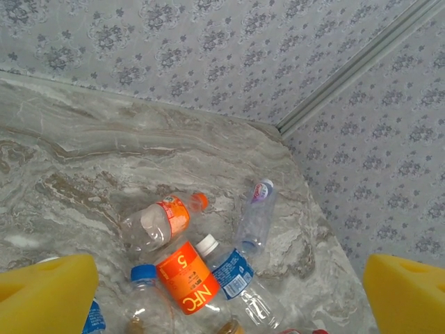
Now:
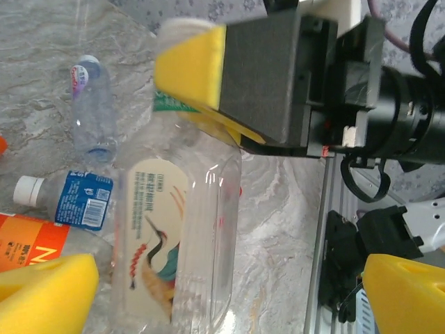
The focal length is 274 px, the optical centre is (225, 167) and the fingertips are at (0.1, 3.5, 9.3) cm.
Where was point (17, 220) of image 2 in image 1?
[200, 261]
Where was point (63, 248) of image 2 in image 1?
[214, 296]
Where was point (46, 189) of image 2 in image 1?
[217, 251]
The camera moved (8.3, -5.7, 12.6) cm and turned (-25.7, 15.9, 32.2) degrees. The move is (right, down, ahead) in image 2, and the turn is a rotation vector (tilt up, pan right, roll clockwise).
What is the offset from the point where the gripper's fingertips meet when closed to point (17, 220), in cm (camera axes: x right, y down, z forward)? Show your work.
In image 1: (200, 261)
Lens distortion: small
Without the rotation = (200, 261) rotated by (25.7, -15.9, -32.2) degrees = (147, 161)
Disparity in x = 147 − 17 = 130 px
Pixels from centre = 147 − 225 = -78 px
Depth = (focal length × move right − pixels from centre × move ahead) / disparity = (274 × 8.3 − (-78) × 12.6) / 130 = (2274.2 − (-982.8)) / 130 = 3257 / 130 = 25.1 cm
Right of the camera ≈ -19.5 cm
Down from the camera ≈ 5.0 cm
Offset = (right, down, depth) − fingertips = (-19.5, 5.0, 25.1) − (0.1, 3.5, 9.3) = (-19.6, 1.5, 15.8) cm
If I closed now, would that point be between the fingertips? no
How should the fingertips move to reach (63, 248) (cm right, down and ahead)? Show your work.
In image 1: (214, 296)
Lens distortion: small
Without the rotation = (214, 296) rotated by (25.7, -15.9, -32.2) degrees = (177, 179)
Disparity in x = 177 − 63 = 114 px
Pixels from centre = 177 − 225 = -48 px
Depth = (focal length × move right − pixels from centre × move ahead) / disparity = (274 × 8.3 − (-48) × 12.6) / 114 = (2274.2 − (-604.8)) / 114 = 2879 / 114 = 25.3 cm
Right of the camera ≈ -15.2 cm
Down from the camera ≈ 7.5 cm
Offset = (right, down, depth) − fingertips = (-15.2, 7.5, 25.3) − (0.1, 3.5, 9.3) = (-15.3, 4.0, 16.0) cm
If I closed now, would that point be between the fingertips? no
